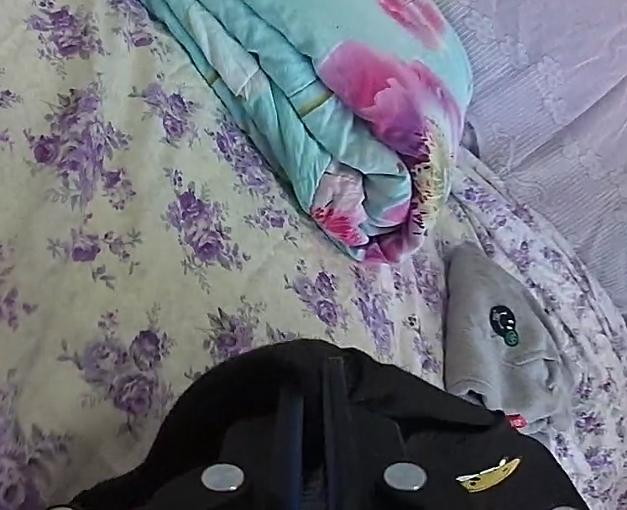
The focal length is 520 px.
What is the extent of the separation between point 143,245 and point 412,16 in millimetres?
416

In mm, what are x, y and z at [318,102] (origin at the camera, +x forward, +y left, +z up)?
(364, -4, 111)

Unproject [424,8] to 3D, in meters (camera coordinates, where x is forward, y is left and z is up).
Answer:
(0.566, -0.135, 0.297)

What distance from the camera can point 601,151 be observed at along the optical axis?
2.309ft

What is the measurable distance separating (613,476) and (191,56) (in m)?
0.943

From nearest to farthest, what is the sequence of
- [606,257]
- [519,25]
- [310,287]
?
[310,287] → [519,25] → [606,257]

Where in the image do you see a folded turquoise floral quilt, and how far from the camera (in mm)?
(282,34), 347 mm

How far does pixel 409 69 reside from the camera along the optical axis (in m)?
0.423

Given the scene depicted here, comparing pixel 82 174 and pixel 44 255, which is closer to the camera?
pixel 44 255

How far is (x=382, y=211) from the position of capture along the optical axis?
0.386 metres

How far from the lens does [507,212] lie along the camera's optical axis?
70.5cm

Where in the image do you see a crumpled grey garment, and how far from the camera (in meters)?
[500,336], 0.543 meters

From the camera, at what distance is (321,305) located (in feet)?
1.133

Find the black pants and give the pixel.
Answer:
[450, 454]

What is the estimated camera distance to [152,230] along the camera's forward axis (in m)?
0.255

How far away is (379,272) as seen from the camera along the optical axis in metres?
0.444

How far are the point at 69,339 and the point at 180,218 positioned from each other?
0.340ft

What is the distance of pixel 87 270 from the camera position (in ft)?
0.711

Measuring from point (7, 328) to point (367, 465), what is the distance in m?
0.150

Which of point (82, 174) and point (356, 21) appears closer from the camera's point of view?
point (82, 174)
